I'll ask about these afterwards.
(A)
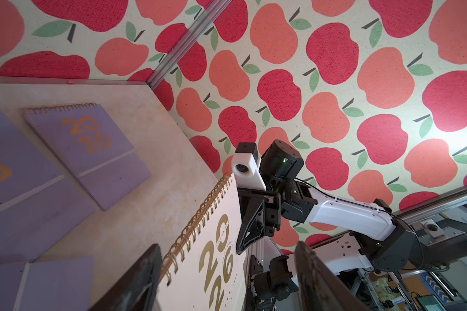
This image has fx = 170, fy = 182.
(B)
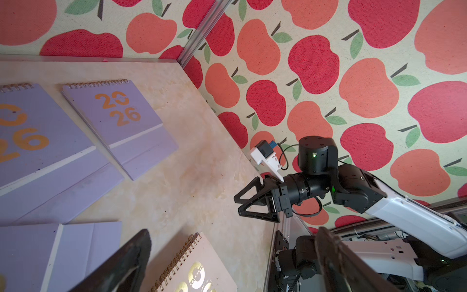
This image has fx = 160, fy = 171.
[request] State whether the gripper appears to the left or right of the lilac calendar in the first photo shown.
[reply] Right
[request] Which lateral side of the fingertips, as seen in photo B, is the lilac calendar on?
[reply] Left
